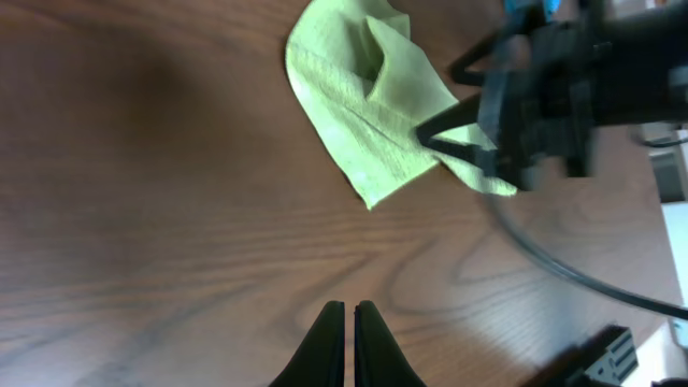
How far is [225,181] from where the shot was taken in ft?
0.839

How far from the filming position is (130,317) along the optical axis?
0.212m

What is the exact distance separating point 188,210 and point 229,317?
80 mm

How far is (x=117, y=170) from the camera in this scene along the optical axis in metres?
0.220

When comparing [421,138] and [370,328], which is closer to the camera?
[370,328]

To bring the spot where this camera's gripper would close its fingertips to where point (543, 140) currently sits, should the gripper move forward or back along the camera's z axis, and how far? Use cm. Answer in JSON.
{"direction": "forward", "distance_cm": 8.7}

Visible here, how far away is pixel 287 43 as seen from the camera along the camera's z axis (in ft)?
0.963

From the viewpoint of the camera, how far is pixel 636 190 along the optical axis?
69.9cm

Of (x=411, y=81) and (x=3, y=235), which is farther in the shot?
(x=411, y=81)

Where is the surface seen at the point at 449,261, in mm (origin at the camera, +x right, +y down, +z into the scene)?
(110, 72, 371)

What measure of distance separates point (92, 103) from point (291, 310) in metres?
0.195

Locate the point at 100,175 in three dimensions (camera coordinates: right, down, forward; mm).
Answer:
(-152, -11, 214)

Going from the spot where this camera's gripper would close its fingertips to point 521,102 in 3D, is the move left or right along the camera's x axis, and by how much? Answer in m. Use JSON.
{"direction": "right", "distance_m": 0.085}

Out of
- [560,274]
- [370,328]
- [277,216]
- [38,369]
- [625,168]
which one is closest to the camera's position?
[370,328]

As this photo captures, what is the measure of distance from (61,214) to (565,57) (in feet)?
0.934

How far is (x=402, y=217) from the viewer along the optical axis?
13.55 inches

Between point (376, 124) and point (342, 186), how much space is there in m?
0.067

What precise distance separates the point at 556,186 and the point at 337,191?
15.30 inches

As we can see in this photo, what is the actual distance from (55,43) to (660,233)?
3.314 ft

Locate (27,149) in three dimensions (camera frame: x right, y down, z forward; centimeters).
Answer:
(-18.2, -2.5, 19.7)

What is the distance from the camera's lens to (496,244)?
420 millimetres

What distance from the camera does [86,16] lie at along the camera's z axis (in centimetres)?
22.3

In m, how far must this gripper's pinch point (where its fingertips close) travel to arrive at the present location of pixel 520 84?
0.141

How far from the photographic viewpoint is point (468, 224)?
1.302ft

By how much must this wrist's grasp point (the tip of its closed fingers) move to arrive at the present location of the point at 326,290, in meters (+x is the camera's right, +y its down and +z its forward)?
(-0.016, 0.046, 0.192)

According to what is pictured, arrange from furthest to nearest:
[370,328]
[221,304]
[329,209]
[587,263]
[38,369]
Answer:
[587,263] > [329,209] > [221,304] > [38,369] > [370,328]

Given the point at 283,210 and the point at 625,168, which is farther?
the point at 625,168
